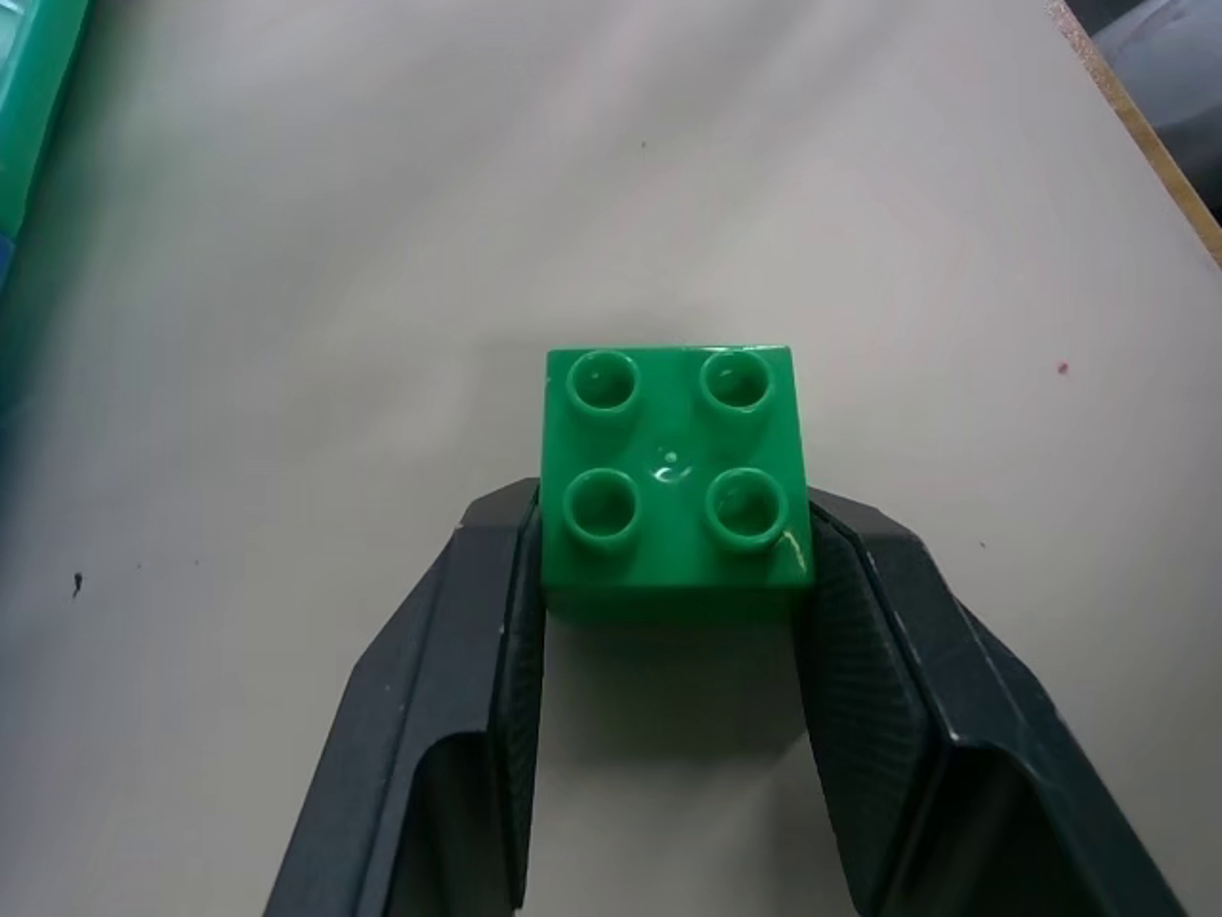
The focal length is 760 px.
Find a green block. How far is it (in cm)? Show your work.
Position in the image: (673, 486)
Edge pixels: (541, 484), (804, 484)
Size in pixels = 804 - 541 = 263 px
Physical size ≈ 3.0 cm
Distance from the camera = focal length × physical size / size in pixels = 760 × 3.0 / 263 = 8.7 cm
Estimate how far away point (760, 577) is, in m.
0.082
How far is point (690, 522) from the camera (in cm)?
8.4
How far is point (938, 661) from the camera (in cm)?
6.4
